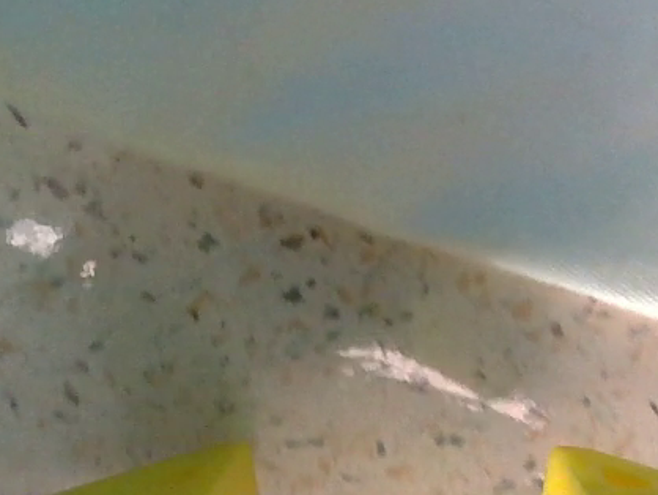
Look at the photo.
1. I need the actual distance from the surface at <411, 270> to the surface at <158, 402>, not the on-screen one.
4.3 cm
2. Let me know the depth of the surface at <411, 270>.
8.9 cm
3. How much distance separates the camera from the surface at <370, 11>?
7.5 cm
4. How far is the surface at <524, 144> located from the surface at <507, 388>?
4.0 cm
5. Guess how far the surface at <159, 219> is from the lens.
8.5 cm
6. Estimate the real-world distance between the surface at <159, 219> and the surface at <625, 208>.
6.6 cm
